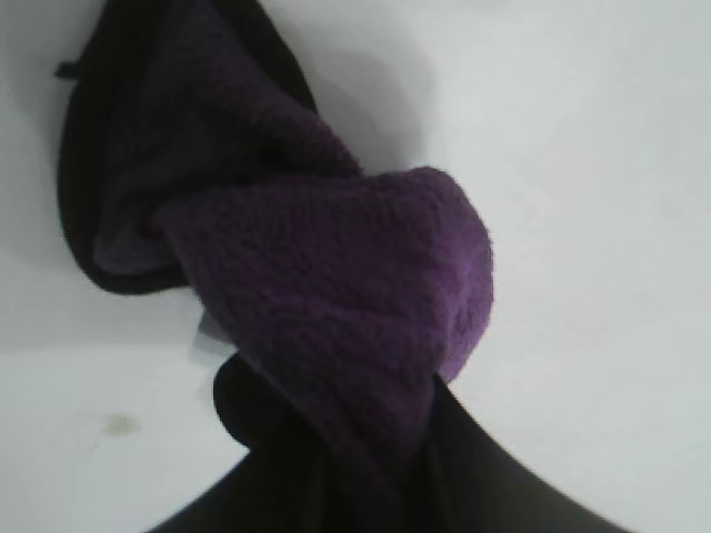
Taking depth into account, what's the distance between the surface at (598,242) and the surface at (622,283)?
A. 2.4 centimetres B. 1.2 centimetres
A. 2.4 centimetres

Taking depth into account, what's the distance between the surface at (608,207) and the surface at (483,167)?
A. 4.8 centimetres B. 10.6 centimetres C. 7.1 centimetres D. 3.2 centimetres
A. 4.8 centimetres

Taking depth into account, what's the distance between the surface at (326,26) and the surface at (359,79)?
1.5 centimetres

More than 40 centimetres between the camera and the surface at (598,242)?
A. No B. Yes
A. No

